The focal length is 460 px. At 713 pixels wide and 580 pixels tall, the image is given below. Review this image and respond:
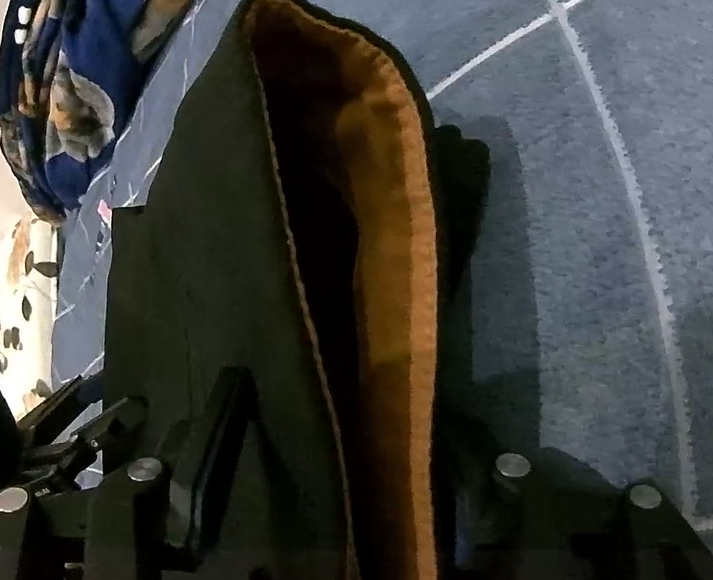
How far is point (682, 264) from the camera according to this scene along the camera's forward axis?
7.5cm

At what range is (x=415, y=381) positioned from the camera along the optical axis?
0.298 ft

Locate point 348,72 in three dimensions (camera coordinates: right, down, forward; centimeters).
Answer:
(-0.1, -4.8, 9.4)

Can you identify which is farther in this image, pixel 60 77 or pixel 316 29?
pixel 60 77

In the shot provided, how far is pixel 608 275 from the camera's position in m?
0.087

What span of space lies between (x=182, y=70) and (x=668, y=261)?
0.355 m

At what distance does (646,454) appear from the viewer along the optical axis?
75 mm

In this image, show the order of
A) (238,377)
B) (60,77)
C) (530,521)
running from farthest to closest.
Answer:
(60,77) > (238,377) > (530,521)

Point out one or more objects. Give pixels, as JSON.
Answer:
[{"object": "pants", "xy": [194, 292]}]

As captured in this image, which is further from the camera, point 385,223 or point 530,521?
point 385,223

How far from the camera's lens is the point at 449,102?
0.403 feet

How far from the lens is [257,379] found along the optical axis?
10.5 cm

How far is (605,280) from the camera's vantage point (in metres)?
0.087

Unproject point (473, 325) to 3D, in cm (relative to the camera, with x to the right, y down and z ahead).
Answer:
(2.9, 0.9, 11.2)

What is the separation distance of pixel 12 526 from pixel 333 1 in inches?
8.20

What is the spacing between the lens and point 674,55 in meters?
0.074

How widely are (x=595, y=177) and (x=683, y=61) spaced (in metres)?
0.035

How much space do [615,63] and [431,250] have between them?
0.207 ft
